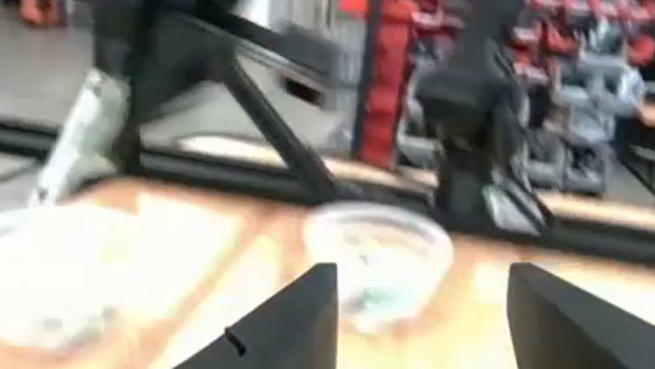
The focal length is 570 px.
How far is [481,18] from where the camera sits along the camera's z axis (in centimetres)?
50.4

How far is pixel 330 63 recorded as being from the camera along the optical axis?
0.931 feet

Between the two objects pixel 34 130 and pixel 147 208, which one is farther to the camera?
pixel 34 130

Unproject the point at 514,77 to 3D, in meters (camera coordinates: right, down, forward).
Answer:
(0.174, -0.099, 0.512)

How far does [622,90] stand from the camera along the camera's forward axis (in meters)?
1.841

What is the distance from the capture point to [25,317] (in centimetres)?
31.7

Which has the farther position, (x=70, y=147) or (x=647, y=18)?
(x=647, y=18)

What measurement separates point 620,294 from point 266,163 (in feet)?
1.243

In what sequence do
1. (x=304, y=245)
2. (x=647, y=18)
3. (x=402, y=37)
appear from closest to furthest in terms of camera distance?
(x=304, y=245) → (x=647, y=18) → (x=402, y=37)

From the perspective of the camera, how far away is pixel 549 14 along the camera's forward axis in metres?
1.852

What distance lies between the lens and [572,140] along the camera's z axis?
194.9 centimetres

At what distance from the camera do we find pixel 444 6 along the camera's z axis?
2255 millimetres

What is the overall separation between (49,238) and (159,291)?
79mm

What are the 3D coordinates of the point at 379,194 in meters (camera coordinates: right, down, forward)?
(0.055, 0.011, 0.574)

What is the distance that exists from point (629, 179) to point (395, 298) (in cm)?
271.5

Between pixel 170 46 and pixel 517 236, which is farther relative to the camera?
pixel 517 236

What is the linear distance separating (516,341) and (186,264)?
1.229ft

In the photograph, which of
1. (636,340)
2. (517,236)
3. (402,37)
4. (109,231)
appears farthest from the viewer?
(402,37)

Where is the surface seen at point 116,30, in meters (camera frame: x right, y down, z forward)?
(-0.105, -0.077, 0.289)

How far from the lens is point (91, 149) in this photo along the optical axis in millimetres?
562

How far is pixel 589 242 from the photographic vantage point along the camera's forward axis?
0.526 m

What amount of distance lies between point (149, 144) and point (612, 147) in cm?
179.6

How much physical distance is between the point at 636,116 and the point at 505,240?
5.259 feet
